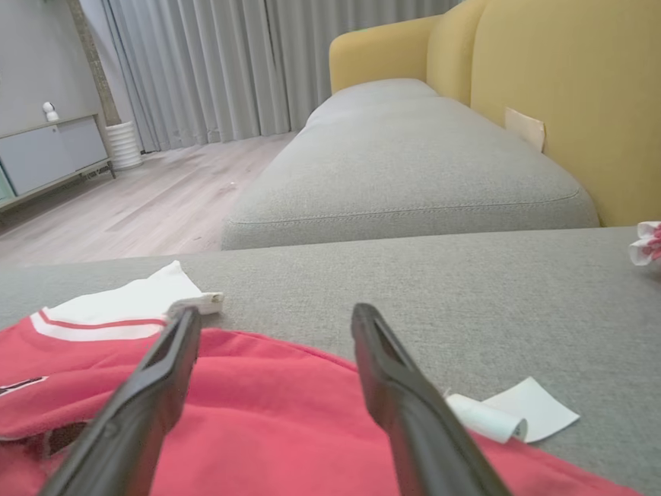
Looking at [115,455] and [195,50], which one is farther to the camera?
[195,50]

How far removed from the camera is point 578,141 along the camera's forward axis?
0.663 m

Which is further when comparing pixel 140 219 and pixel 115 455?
pixel 140 219

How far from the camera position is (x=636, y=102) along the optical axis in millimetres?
522

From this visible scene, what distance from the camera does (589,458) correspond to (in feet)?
0.493

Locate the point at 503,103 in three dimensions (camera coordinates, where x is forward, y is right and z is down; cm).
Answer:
(106.2, 43.2, -36.3)

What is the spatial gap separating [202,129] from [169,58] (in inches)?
27.25

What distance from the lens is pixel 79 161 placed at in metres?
2.514

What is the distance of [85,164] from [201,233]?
1.749m

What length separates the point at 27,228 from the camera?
1917mm

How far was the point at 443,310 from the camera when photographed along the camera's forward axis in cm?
24.3

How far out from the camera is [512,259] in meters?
0.305

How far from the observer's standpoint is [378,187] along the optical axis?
0.594 meters

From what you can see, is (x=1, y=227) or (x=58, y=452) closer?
(x=58, y=452)

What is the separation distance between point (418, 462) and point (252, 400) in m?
0.109

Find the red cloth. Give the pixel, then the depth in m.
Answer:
(254,425), 0.134 m

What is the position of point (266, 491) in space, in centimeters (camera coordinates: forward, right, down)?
(10.9, -2.0, 7.7)

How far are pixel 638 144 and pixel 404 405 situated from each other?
0.590 meters
